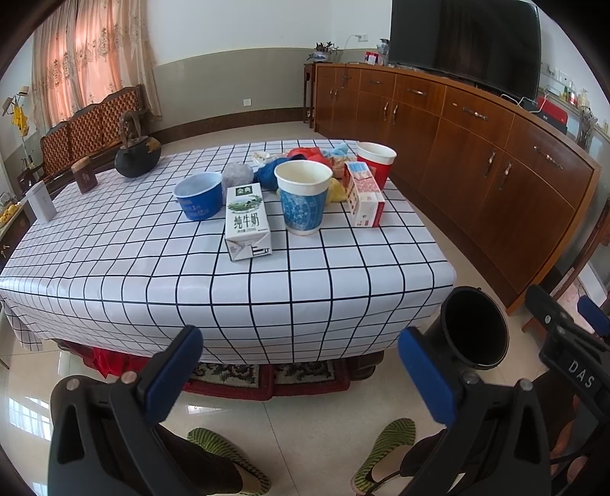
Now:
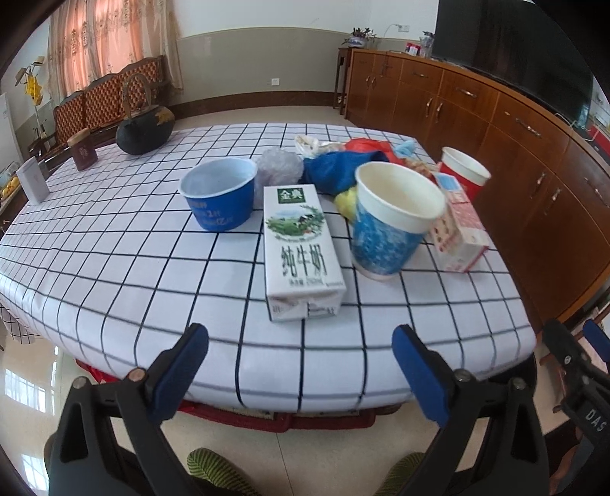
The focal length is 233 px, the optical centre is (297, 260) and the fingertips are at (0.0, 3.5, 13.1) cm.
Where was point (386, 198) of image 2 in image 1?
[289, 179]
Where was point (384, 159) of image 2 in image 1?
[302, 158]
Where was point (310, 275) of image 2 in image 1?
[249, 226]
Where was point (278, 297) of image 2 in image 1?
[232, 240]
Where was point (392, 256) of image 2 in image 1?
[303, 214]
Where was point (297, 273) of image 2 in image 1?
[242, 227]
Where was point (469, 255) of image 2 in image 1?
[369, 211]
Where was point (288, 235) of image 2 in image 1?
[239, 211]
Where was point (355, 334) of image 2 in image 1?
[283, 263]
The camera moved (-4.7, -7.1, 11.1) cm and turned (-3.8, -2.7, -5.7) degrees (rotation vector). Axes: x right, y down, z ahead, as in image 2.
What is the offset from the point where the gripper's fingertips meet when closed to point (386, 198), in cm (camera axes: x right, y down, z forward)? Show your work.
Match in image 1: (289, 179)
Lens distortion: too large to triangulate
Depth by eye ≈ 18.6 cm
Right of the camera ≈ 7.6 cm
Down from the camera ≈ -5.3 cm
From the fingertips = (right, down, depth) - fingertips = (7.6, -5.3, 18.6) - (0.0, 3.5, 13.1) = (7.6, -8.8, 5.5) cm
Would closing now pinch that exact spot? no
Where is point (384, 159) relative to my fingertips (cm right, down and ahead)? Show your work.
Match in image 1: (302, 158)
Lens distortion: too large to triangulate
Depth by eye ≈ 20.6 cm
Right of the camera ≈ 8.7 cm
Down from the camera ≈ -10.0 cm
From the fingertips = (right, down, depth) - fingertips = (8.7, -10.0, 20.6) - (0.0, 3.5, 13.1) = (8.7, -13.5, 7.5) cm
Would closing now pinch that exact spot? no
